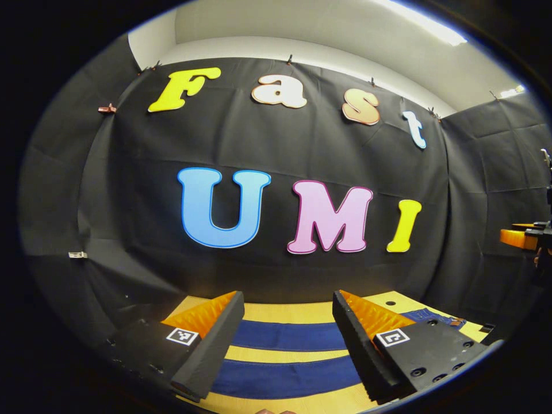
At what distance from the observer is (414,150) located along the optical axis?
68.8 centimetres

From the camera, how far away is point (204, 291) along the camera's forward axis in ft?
2.245

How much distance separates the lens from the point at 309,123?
0.656 m

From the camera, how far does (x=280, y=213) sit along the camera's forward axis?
0.647 metres

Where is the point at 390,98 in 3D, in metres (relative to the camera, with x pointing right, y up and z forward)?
(0.598, 0.681, 0.684)

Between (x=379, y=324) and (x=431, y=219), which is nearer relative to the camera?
(x=379, y=324)

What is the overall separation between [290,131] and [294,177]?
20.6 cm

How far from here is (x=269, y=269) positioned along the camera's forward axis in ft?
2.195

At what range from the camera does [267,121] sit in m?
0.639

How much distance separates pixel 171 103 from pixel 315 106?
62.8 centimetres

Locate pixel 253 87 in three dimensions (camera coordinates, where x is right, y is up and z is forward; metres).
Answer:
(-0.109, 0.578, 0.624)

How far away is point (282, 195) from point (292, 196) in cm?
3.7

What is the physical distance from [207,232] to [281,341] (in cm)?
49.6

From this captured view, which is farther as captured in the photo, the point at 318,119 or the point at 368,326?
the point at 318,119

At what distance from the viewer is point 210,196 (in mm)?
613

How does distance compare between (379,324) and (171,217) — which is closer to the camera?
(379,324)

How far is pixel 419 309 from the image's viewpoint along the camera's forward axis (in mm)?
514

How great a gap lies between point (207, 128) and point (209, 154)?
126 millimetres

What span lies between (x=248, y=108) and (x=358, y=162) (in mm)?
505

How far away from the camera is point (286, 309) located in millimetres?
677

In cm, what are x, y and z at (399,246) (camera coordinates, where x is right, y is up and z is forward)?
(57.5, -21.2, 70.4)
